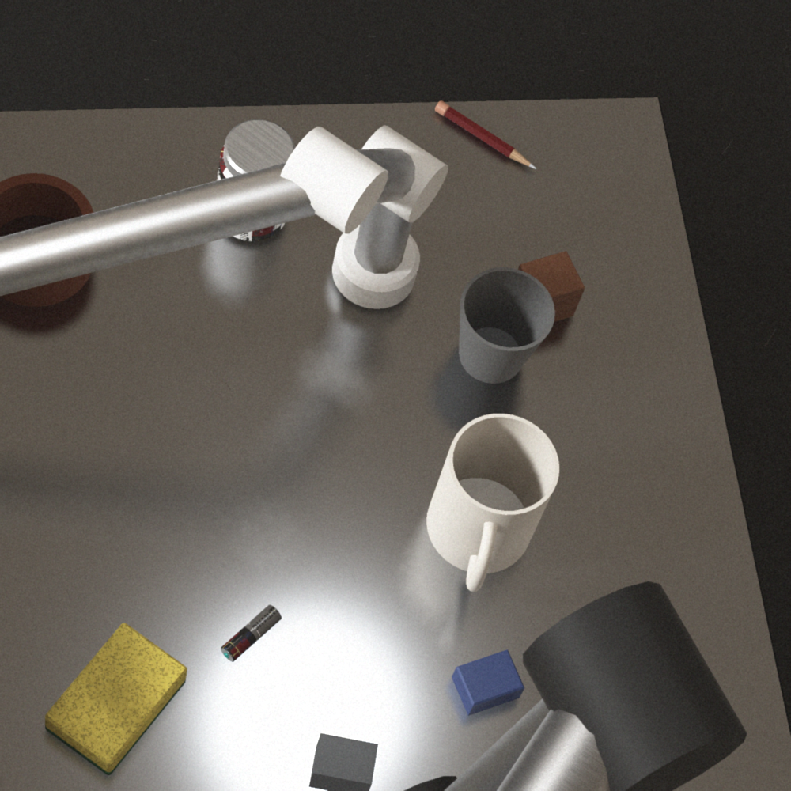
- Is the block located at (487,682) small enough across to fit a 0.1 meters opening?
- yep
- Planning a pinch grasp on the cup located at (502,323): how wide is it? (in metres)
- 0.07 meters
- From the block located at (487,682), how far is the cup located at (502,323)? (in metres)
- 0.31 meters
